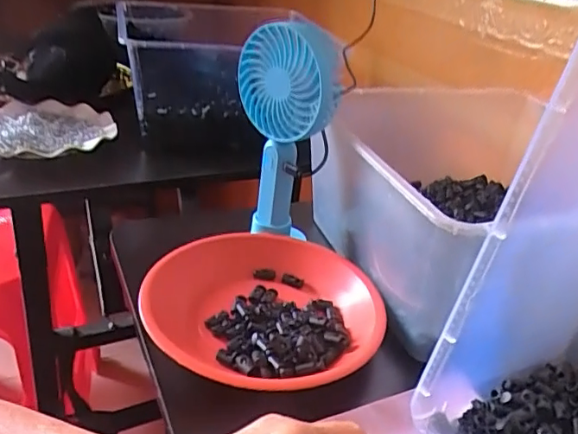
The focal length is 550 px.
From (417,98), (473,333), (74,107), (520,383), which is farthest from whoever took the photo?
(74,107)

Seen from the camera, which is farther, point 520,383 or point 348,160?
point 348,160

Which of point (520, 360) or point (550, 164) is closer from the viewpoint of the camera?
point (550, 164)

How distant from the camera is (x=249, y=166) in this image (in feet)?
2.476

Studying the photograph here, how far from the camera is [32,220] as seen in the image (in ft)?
1.994

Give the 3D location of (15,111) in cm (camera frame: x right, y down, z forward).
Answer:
(-36.5, -14.1, 73.7)

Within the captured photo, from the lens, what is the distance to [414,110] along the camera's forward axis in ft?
2.170

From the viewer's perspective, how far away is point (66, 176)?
672 mm

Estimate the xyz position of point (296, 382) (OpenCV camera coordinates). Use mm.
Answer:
(5, 113, 376)

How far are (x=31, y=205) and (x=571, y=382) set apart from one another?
1.785ft

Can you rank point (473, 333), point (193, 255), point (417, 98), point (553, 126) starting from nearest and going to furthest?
point (553, 126) < point (473, 333) < point (193, 255) < point (417, 98)

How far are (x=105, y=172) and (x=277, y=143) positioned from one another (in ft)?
0.851

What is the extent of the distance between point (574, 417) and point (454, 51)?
24.57 inches

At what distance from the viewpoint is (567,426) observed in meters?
0.376

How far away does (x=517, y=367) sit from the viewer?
1.339 ft

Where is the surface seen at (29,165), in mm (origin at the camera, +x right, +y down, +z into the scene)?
(-317, -63, 674)

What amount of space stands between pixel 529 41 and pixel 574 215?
399 millimetres

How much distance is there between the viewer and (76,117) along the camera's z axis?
75.7cm

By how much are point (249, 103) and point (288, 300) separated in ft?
0.617

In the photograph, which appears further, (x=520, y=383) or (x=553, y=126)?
(x=520, y=383)

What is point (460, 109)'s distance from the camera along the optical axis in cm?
69.5

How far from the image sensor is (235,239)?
526 millimetres

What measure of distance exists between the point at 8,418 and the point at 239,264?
24.9 cm
